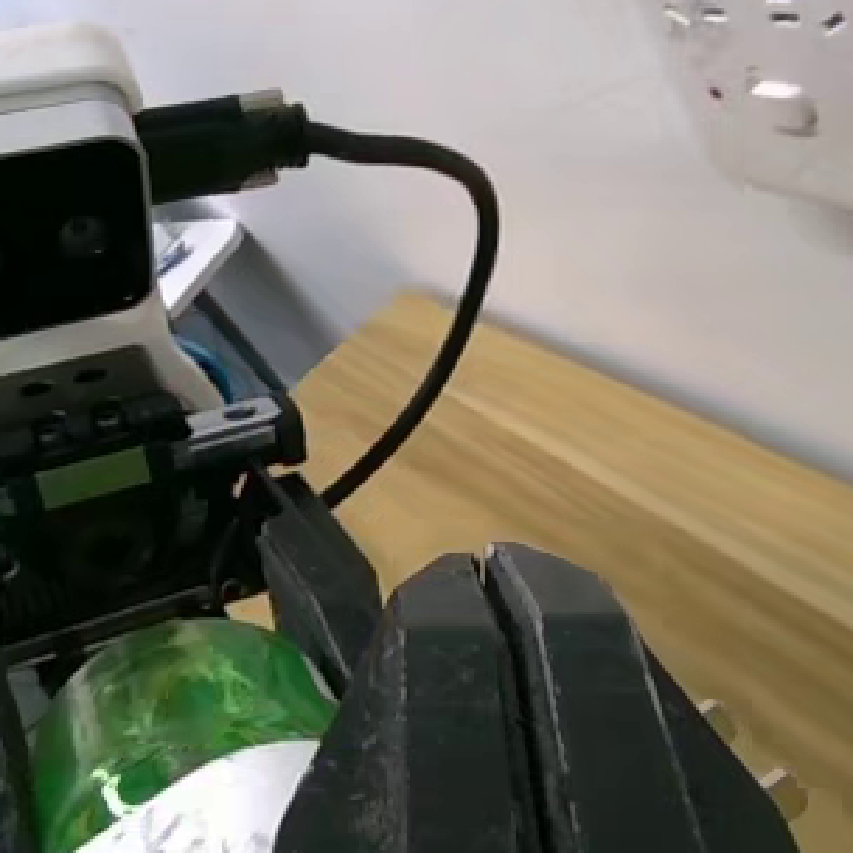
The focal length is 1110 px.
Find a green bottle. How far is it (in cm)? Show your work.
Position in the image: (189, 691)
Opposite edges: (35, 775), (299, 650)
Apparent size = √((299 - 35)² + (775 - 650)²) = 292 px
Real size ≈ 4.1 cm
Depth = focal length · real size / apparent size = 1110 · 4.1 / 292 = 15.6 cm
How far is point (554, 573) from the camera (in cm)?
8.8
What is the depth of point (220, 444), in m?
0.20
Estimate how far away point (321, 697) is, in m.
0.16
